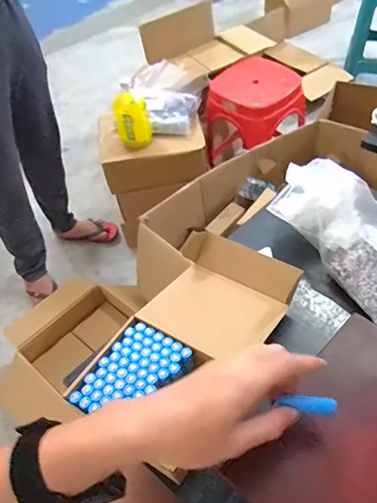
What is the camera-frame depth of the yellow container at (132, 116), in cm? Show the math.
Edges: (124, 90), (139, 149)
Actual size across the view ≈ 19.7 cm
Size in pixels = √((139 - 124)² + (149 - 90)²) = 61 px
Focal length ≈ 420 px
Distance from the camera = focal length × actual size / size in pixels = 420 × 19.7 / 61 = 135.6 cm
